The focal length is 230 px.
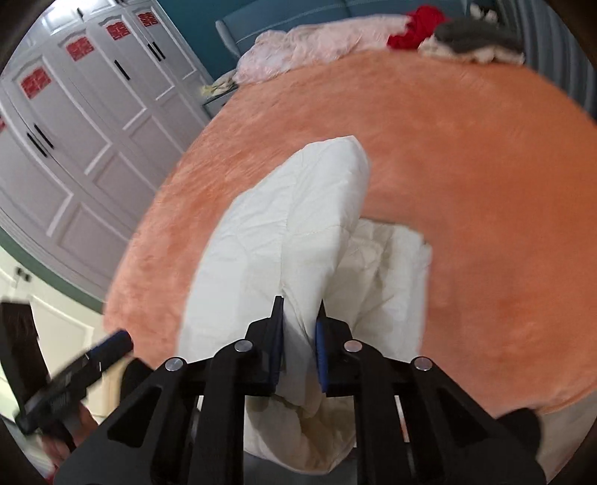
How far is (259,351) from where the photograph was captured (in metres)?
0.08

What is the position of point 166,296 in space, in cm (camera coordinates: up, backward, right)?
(-10.9, -40.0, -26.3)

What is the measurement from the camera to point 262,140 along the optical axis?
60.1 cm

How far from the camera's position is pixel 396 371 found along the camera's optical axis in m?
0.07

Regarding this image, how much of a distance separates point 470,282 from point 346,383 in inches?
9.42

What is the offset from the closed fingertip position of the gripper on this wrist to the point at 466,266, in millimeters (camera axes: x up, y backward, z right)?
(7, -94, 204)

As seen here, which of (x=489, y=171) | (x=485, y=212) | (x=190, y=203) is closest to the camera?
(x=485, y=212)

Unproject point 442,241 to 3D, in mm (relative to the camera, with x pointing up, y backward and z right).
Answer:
(1, -254, 187)

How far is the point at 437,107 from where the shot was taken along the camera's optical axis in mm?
409

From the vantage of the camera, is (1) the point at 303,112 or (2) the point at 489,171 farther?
(1) the point at 303,112

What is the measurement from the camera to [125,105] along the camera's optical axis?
0.96 meters

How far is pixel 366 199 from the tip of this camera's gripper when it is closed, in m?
0.26

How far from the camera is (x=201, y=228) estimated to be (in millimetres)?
478

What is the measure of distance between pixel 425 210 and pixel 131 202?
1446 millimetres

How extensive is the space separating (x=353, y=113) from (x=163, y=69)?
5.621 feet

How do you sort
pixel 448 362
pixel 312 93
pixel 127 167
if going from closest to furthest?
pixel 448 362, pixel 312 93, pixel 127 167

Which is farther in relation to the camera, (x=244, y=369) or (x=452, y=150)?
(x=452, y=150)

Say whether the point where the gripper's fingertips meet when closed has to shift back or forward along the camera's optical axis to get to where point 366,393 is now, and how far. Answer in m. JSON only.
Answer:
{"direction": "back", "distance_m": 0.076}

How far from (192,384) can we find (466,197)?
1.226 ft

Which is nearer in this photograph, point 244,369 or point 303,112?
point 244,369

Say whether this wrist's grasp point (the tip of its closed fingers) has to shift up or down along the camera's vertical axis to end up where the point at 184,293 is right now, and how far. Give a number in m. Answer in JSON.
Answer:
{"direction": "down", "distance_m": 0.059}

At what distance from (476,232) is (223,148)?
28.32 inches

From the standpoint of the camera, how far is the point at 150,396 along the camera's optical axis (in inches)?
1.97

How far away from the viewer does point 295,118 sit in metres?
0.61

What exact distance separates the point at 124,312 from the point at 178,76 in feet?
6.14

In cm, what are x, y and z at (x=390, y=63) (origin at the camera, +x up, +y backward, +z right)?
(73.1, -66.6, 37.8)

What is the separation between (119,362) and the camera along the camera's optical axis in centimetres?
13.0
